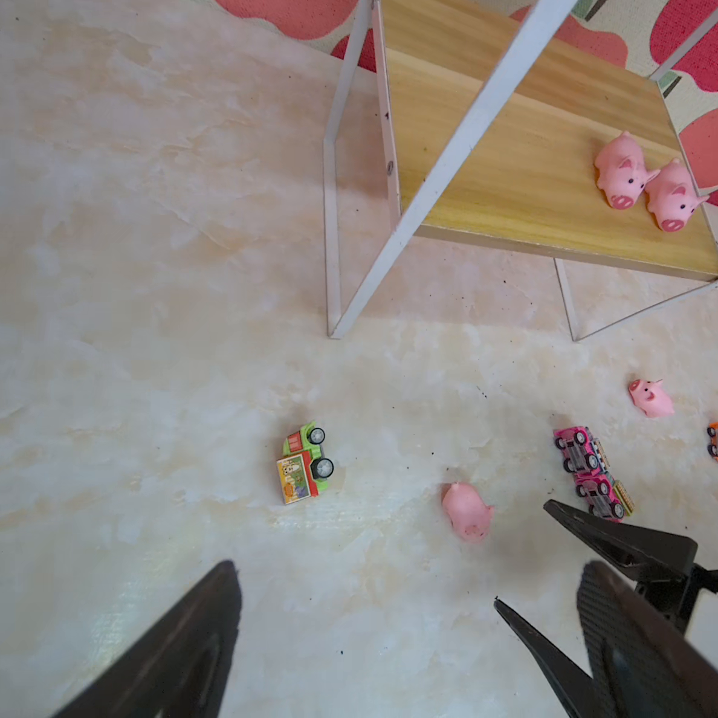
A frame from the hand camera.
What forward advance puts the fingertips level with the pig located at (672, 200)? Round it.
Still 25 centimeters.
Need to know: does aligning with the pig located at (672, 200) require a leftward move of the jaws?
Nope
